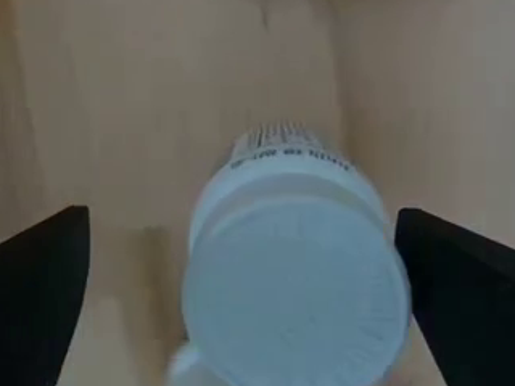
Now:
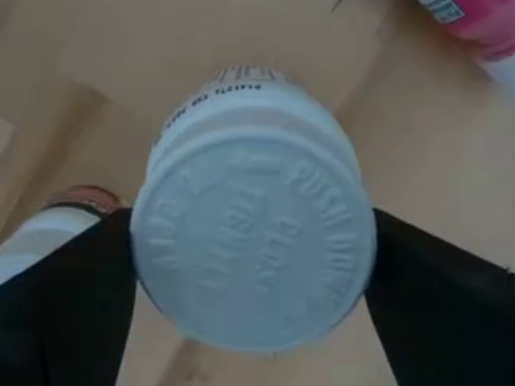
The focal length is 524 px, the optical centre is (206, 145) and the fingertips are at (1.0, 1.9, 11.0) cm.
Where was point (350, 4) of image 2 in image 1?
[274, 9]
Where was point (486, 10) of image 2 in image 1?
out of view
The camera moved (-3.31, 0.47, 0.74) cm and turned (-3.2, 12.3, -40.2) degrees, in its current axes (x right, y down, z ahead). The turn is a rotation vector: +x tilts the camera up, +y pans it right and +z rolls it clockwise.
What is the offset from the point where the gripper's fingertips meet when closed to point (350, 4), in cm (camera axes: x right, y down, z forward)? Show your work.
In image 1: (274, 9)
Lens distortion: small
With the camera's turn undone = (274, 9) rotated by (3.2, -12.3, 40.2) degrees = (251, 21)
Shift in x = 251 - 350 = -99 px
Pixels from centre = 251 - 206 = 45 px
Depth = (focal length * move right - pixels from centre * move ahead) / shift = (524 * (-3.31) - 45 * 0.74) / (-99) = (-1734.44 - 33.3) / (-99) = -1767.74 / (-99) = 17.9 cm
Right of the camera = (x - centre x) * depth / focal length = (350 - 206) * 17.9 / 524 = 4.9 cm
Down from the camera = (y - centre y) * depth / focal length = (4 - 145) * 17.9 / 524 = -4.8 cm
From the fingertips = (right, down, depth) - fingertips = (4.9, -4.8, 17.9) - (1.0, 1.9, 11.0) = (3.9, -6.7, 6.9) cm
If I closed now, would that point be between the fingertips? no
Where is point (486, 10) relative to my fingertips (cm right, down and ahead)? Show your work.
In image 1: out of view, so can't triangulate
Estimated depth ≈ 14.6 cm
Right of the camera = (x - centre x) * depth / focal length = (486 - 206) * 14.6 / 524 = 7.8 cm
Down from the camera = (y - centre y) * depth / focal length = (10 - 145) * 14.6 / 524 = -3.8 cm
From the fingertips = (right, down, depth) - fingertips = (7.8, -3.8, 14.6) - (1.0, 1.9, 11.0) = (6.8, -5.7, 3.6) cm
If I closed now, would that point be between the fingertips? no
